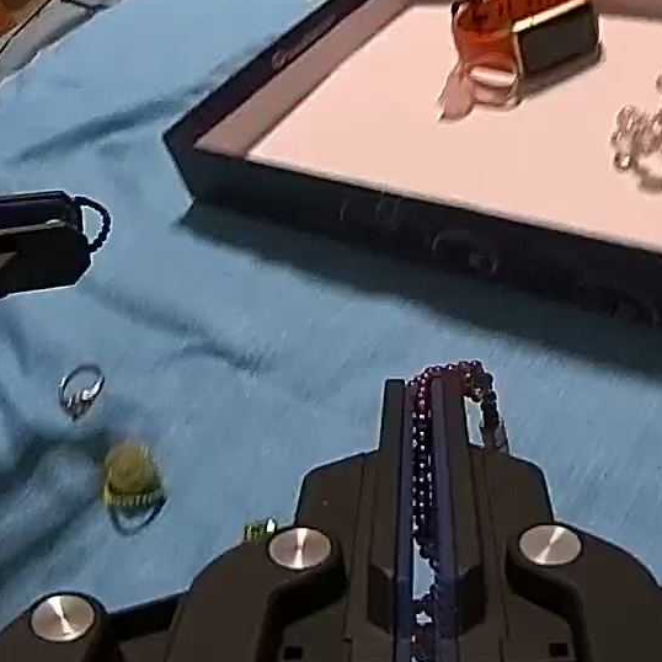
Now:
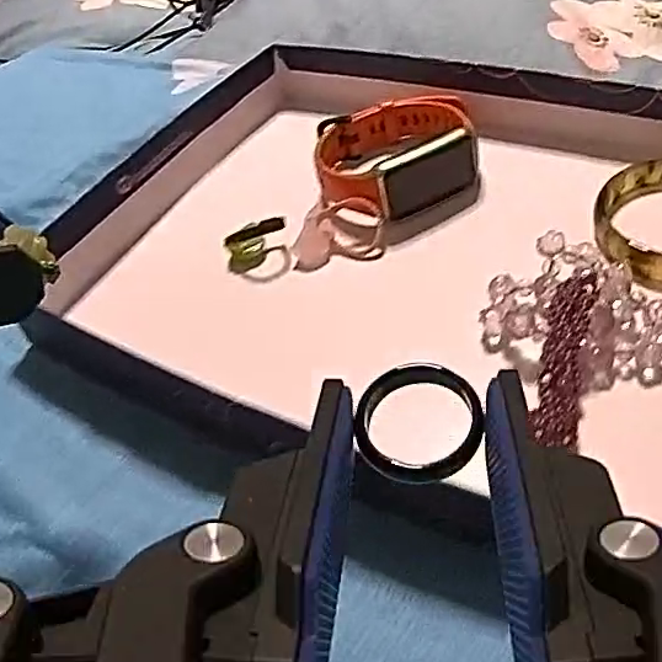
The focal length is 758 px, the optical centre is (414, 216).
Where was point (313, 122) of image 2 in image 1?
[446, 6]
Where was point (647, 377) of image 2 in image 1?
out of view
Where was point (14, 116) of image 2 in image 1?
[153, 31]
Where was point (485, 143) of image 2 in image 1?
[603, 17]
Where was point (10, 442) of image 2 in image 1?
[179, 276]
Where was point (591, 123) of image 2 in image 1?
out of view
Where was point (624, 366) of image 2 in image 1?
out of view
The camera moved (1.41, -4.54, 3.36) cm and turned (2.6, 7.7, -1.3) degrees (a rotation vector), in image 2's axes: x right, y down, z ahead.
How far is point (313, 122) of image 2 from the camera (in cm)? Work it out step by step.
In image 1: (446, 6)
Lens distortion: small
Corrected for the turn = (446, 6) rotated by (-2.6, -7.7, 1.3) degrees = (348, 42)
Shift in y = 42 - 122 = -80 px
Pixels from centre = 42 - 216 = -174 px
Depth = (focal length · move down - pixels from centre · move ahead) / shift = (758 · (-4.54) - (-174) · 3.36) / (-80) = (-3441.32 - (-584.64)) / (-80) = -2856.68 / (-80) = 35.7 cm
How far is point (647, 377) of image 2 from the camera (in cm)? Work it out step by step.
In image 1: out of view, so can't triangulate
Depth by eye ≈ 21.6 cm
